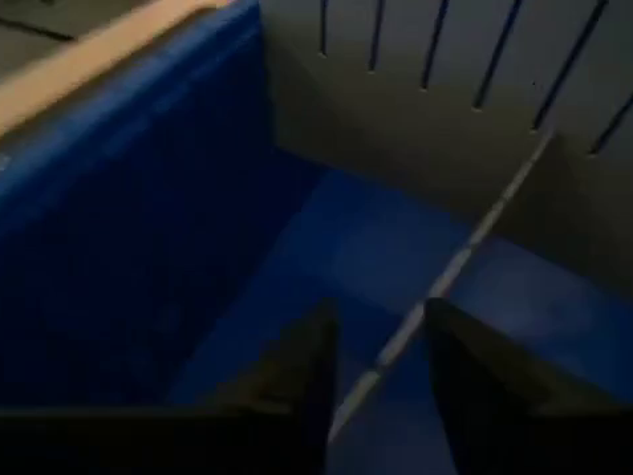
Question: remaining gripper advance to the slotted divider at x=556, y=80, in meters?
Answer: roughly 0.105 meters

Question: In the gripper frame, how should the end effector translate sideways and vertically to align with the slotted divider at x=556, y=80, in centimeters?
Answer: right by 8.2 centimeters and up by 5.9 centimeters

